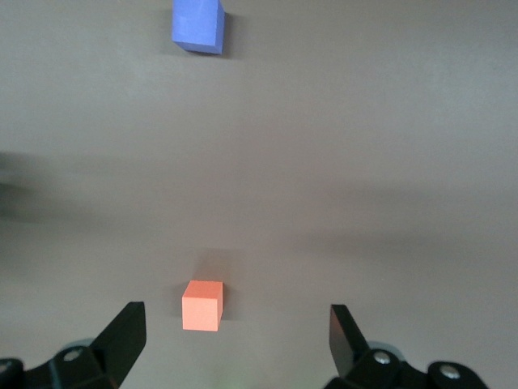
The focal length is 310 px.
If your eyes travel up the frame, which of the orange block at <201, 305> or the purple block at <196, 25> is the final one they meet?
1. the orange block
2. the purple block
2

After mirroring the image top-to-bottom, on which side of the gripper, left or right, would the purple block at <196, 25> sit?
1. right
2. left
2

